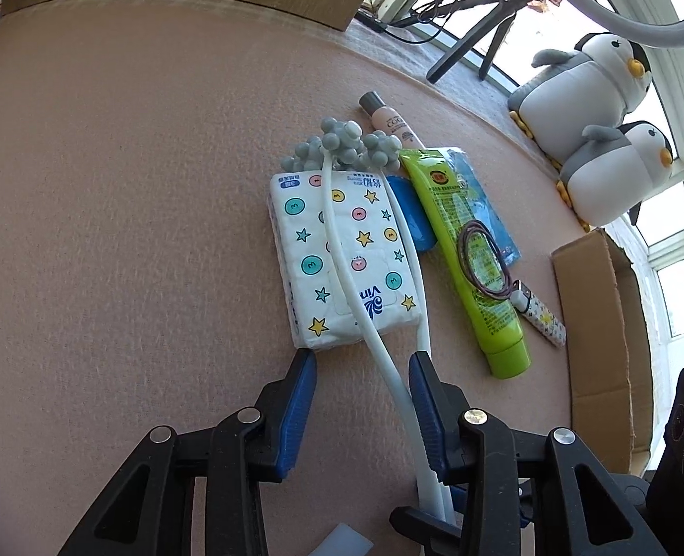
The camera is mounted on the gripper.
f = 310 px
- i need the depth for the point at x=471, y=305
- ~160 millimetres
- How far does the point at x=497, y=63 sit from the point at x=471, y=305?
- ~504 millimetres
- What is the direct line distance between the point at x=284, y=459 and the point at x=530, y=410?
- ~196 millimetres
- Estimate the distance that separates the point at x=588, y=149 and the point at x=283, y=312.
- ~469 millimetres
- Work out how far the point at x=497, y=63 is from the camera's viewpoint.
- ~392 millimetres
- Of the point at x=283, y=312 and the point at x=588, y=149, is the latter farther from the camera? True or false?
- true
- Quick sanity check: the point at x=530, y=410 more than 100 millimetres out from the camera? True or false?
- true
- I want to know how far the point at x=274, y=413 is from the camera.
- ~79 millimetres
